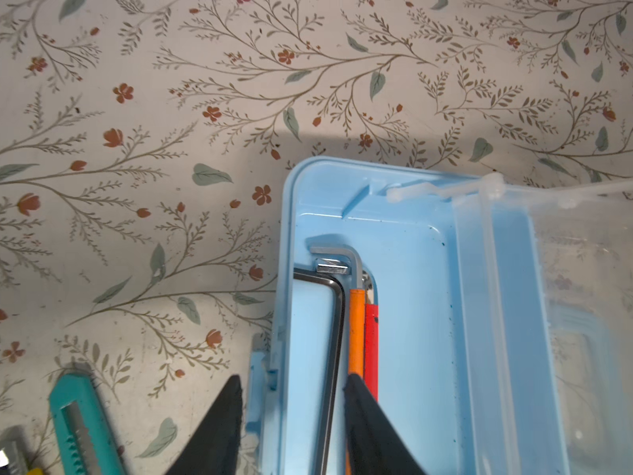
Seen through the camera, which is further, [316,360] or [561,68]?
[561,68]

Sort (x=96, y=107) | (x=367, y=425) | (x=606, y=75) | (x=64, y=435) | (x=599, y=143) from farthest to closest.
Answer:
1. (x=606, y=75)
2. (x=599, y=143)
3. (x=96, y=107)
4. (x=64, y=435)
5. (x=367, y=425)

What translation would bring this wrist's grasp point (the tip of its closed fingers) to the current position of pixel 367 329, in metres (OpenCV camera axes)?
(0.046, 0.013, 0.109)

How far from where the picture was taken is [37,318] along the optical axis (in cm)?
16.6

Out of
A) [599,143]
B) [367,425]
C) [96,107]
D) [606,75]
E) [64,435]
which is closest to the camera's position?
[367,425]

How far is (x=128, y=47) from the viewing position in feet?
0.723

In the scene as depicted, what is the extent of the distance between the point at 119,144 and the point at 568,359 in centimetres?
41.0

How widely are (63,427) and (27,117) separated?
0.214 m

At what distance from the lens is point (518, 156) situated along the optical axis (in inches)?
11.24

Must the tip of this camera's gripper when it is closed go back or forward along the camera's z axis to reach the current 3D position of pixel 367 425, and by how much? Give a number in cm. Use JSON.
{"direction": "back", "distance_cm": 2.2}

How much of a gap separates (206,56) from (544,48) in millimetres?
373

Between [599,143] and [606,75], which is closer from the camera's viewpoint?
[599,143]

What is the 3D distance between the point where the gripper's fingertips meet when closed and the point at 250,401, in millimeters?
109

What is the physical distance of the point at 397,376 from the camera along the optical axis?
209 millimetres

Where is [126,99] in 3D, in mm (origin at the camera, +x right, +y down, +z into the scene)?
(-161, -109, 211)

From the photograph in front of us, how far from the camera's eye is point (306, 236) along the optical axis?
0.216m

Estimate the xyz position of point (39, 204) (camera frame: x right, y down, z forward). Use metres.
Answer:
(-0.206, -0.023, 0.180)

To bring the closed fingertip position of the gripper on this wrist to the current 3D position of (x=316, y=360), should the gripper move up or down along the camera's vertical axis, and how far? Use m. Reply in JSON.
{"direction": "down", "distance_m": 0.034}

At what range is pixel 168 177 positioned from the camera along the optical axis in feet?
0.672

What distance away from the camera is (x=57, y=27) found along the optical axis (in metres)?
0.210

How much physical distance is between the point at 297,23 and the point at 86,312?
299 mm

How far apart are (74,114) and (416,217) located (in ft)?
0.957

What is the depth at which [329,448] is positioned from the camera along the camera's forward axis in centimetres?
18.7

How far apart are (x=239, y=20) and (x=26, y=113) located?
196 mm

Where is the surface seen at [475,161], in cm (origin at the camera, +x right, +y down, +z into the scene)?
(15.2, -6.8, 27.3)

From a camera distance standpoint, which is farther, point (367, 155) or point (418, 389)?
point (367, 155)

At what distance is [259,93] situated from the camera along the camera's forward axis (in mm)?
238
